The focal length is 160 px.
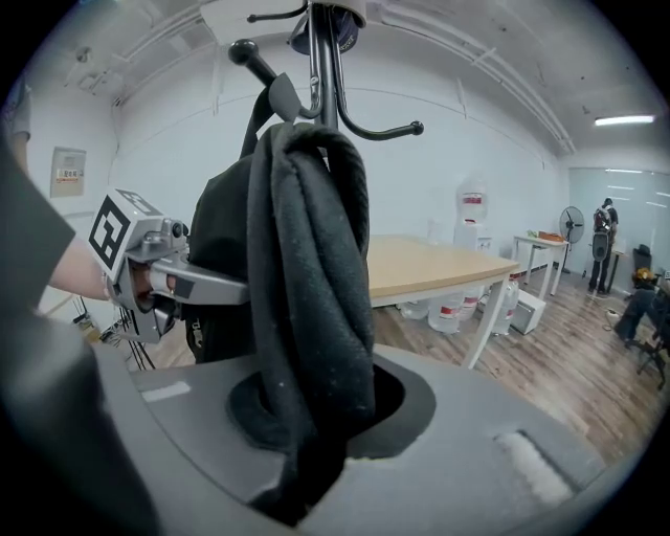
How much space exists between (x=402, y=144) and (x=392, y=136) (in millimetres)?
1404

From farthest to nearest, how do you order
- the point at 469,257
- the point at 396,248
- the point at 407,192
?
1. the point at 407,192
2. the point at 396,248
3. the point at 469,257

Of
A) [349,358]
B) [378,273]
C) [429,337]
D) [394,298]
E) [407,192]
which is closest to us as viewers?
[349,358]

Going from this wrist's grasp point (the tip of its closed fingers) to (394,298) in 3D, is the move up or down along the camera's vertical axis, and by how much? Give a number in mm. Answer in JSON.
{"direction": "down", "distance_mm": 43}

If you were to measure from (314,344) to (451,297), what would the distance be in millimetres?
1358

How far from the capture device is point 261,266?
2.73 inches

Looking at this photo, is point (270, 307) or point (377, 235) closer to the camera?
point (270, 307)

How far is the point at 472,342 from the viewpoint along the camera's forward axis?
0.94 m

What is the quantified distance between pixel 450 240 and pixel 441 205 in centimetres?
38.5

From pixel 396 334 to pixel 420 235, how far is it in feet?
3.08

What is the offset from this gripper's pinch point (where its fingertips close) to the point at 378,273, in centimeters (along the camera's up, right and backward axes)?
(1.7, 13.2, -35.5)

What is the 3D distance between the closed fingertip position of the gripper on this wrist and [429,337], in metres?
1.38

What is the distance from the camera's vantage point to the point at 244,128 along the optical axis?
0.97m

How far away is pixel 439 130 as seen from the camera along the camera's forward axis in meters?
1.13

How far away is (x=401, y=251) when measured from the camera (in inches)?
27.98

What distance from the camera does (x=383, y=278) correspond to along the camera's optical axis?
1.383 ft

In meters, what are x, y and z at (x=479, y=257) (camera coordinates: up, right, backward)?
(0.021, 0.641, -0.562)

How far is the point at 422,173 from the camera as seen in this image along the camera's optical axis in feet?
4.08

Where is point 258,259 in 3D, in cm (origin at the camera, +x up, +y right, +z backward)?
(0.1, -3.7, -7.0)

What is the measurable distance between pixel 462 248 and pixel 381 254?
1.632 ft

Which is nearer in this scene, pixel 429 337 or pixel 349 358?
pixel 349 358

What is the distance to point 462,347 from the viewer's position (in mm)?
952

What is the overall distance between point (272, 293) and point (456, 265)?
0.62 meters

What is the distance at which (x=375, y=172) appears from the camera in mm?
1206

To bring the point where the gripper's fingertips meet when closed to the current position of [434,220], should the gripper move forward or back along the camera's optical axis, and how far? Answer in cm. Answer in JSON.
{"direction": "forward", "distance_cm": 69.4}

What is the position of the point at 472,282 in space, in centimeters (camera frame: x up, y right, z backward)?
(-6.6, 44.0, -41.5)
